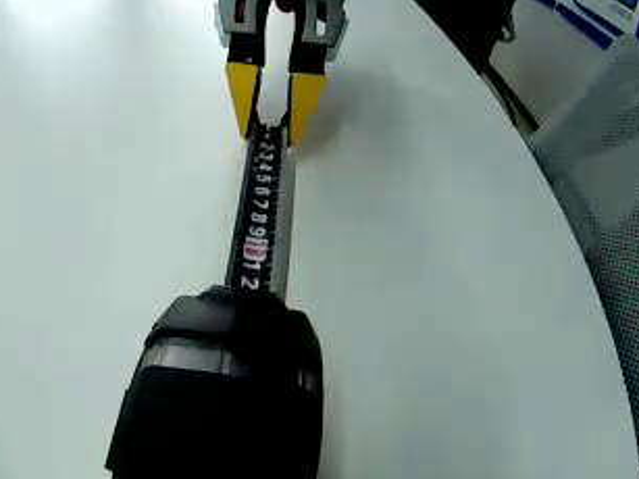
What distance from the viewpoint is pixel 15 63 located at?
0.369m

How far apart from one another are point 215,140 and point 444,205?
15.9 centimetres

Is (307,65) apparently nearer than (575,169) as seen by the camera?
Yes

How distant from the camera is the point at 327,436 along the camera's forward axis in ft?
0.545

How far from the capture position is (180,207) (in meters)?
0.242

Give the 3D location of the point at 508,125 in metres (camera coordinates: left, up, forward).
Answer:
(-0.189, 0.113, 0.397)

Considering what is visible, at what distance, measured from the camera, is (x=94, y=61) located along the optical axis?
1.225 ft

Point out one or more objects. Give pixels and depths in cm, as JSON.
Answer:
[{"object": "black tape measure", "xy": [215, 444], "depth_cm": 7.9}]

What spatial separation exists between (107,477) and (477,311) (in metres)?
0.196

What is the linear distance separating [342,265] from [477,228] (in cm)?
10.4

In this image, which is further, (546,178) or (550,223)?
(546,178)

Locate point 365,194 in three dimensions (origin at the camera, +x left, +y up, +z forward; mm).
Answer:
(-29, 28, 276)

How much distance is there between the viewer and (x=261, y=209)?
0.243 metres

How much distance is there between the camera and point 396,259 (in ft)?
0.793

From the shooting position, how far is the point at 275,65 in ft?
1.299

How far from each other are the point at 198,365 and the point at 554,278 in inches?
9.90

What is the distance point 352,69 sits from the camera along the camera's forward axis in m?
0.415

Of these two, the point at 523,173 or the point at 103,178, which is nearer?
the point at 103,178
